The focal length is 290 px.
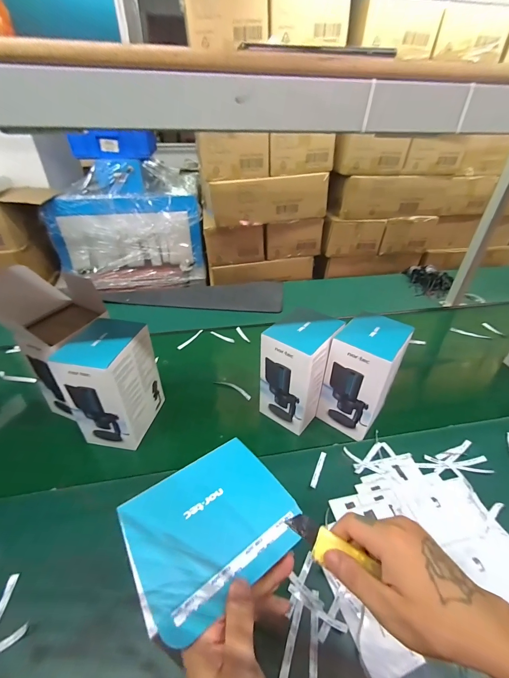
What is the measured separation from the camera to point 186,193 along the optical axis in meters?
1.57

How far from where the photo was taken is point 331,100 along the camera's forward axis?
278mm

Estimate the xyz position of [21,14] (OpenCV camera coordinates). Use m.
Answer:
(-0.215, -0.300, 0.268)

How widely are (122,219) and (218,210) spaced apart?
653 mm

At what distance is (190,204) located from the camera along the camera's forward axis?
1.51 m

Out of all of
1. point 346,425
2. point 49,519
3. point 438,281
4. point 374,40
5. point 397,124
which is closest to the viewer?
point 397,124

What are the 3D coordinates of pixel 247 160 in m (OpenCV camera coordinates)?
(-0.028, -0.661, 1.076)

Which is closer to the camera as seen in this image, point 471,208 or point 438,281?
point 438,281

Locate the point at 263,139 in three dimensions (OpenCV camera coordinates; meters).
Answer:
(0.034, -0.716, 1.042)

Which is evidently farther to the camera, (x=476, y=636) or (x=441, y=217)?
(x=441, y=217)

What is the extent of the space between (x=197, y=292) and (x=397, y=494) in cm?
119.0

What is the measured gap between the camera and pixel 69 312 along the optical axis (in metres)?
0.68

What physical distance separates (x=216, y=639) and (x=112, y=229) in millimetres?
1679

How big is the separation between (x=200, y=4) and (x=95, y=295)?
34.46 inches

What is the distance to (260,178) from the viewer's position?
1.11m

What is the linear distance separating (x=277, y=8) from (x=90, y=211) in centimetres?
113.6

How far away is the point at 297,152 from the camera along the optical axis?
3.562 ft

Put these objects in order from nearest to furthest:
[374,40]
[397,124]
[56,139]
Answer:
1. [397,124]
2. [374,40]
3. [56,139]

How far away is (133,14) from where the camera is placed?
0.38m

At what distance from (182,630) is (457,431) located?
0.66 meters

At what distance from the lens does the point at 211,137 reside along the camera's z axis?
985 millimetres

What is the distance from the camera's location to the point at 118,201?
147.1 cm

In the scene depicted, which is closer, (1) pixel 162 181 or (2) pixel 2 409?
(2) pixel 2 409
